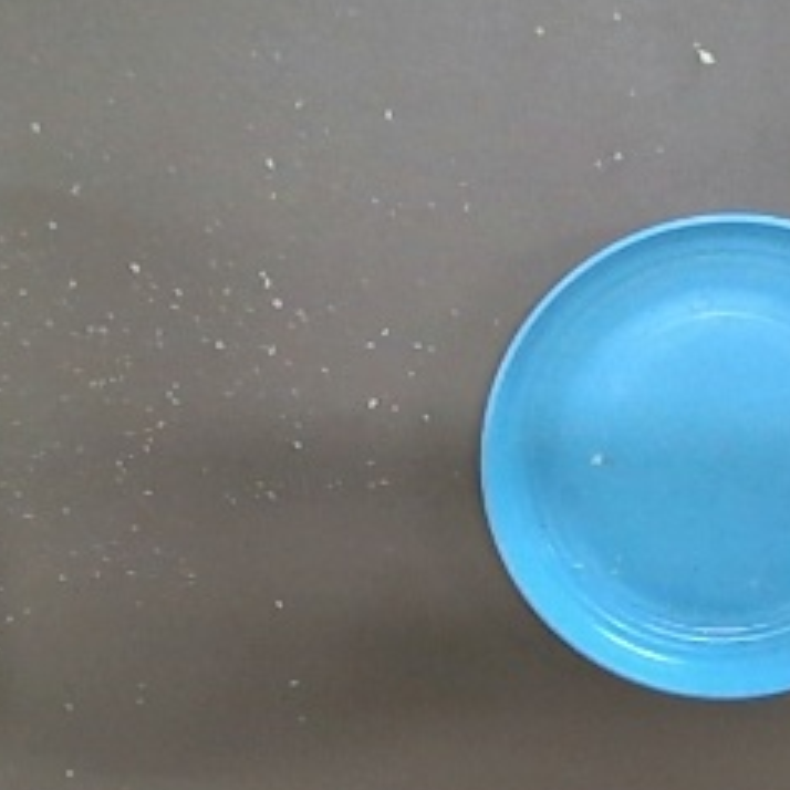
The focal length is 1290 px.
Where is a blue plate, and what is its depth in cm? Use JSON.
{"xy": [728, 446], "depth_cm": 53.1}
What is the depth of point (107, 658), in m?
0.554
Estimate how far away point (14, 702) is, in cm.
55.8
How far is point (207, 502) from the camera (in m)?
0.543
